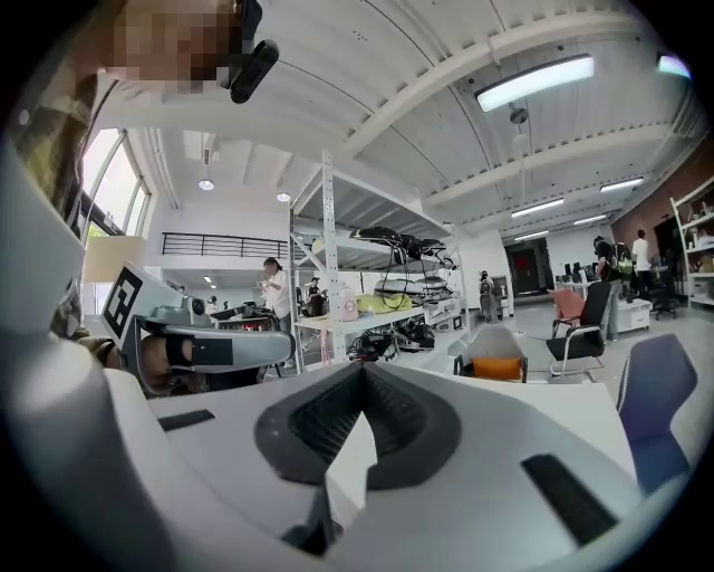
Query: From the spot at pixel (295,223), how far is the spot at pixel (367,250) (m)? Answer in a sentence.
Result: The distance from the spot at pixel (295,223) to the spot at pixel (367,250) is 0.73 meters.
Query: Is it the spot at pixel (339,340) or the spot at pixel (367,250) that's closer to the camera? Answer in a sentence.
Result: Checking the spot at pixel (339,340) against the spot at pixel (367,250), the one with less depth is the spot at pixel (339,340).
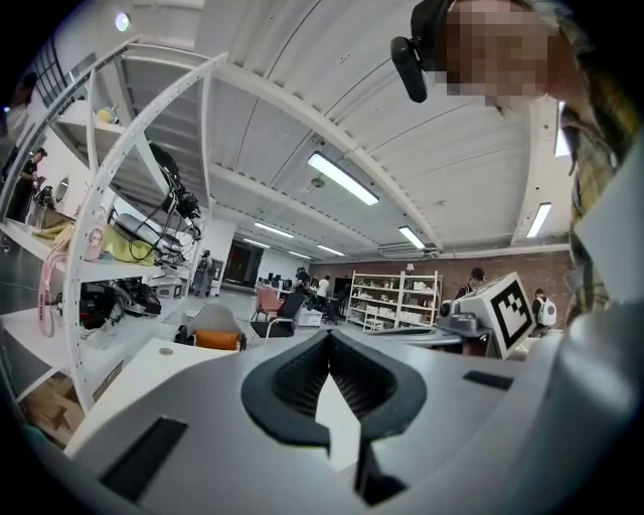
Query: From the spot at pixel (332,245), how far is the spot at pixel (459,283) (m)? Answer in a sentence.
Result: The distance from the spot at pixel (332,245) to the spot at pixel (459,283) is 4.13 meters.
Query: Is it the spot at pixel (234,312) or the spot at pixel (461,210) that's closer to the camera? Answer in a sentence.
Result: Checking the spot at pixel (234,312) against the spot at pixel (461,210), the one with less depth is the spot at pixel (461,210).
